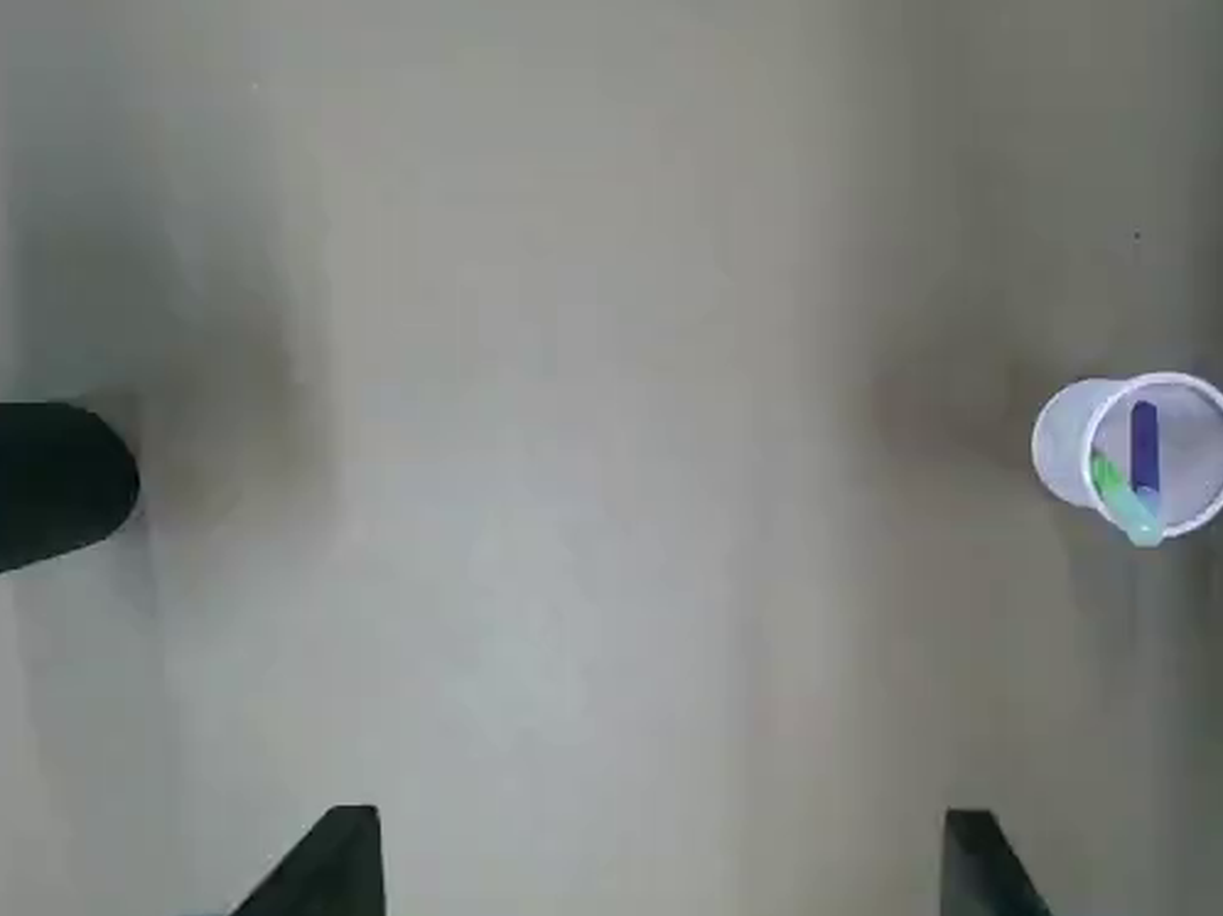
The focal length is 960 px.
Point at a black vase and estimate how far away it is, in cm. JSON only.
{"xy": [35, 482], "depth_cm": 51.1}
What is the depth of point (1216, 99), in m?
0.581
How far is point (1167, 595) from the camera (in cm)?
62.9
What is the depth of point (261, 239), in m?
0.591
